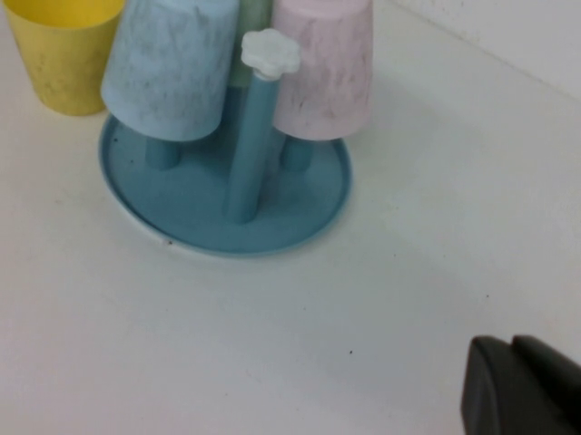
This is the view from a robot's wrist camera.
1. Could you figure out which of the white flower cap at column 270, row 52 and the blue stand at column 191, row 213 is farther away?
the blue stand
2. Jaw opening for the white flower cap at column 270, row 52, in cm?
3.1 cm
